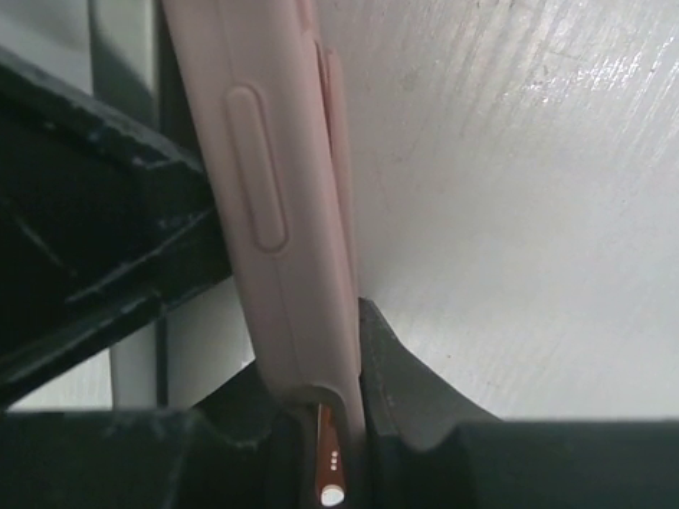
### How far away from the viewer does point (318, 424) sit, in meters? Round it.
Around 0.07 m.

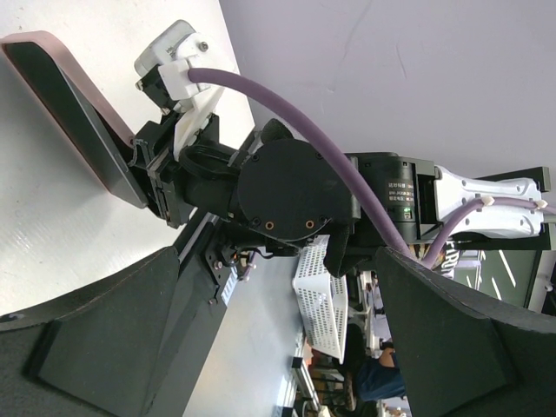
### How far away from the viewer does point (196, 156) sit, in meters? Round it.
Around 0.25 m.

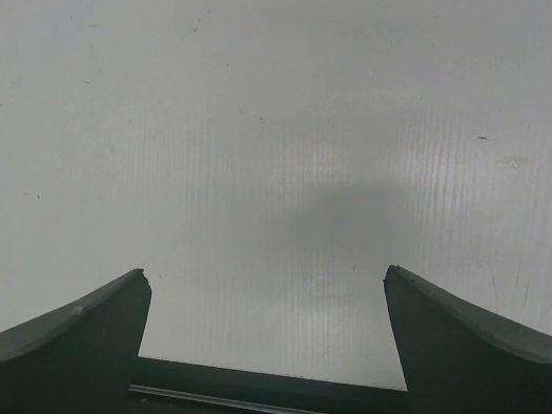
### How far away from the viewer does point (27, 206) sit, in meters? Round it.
Around 0.35 m.

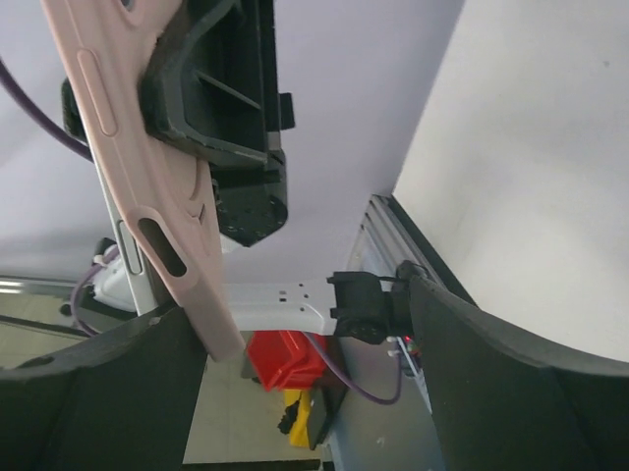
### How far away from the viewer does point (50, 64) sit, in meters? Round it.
Around 0.56 m.

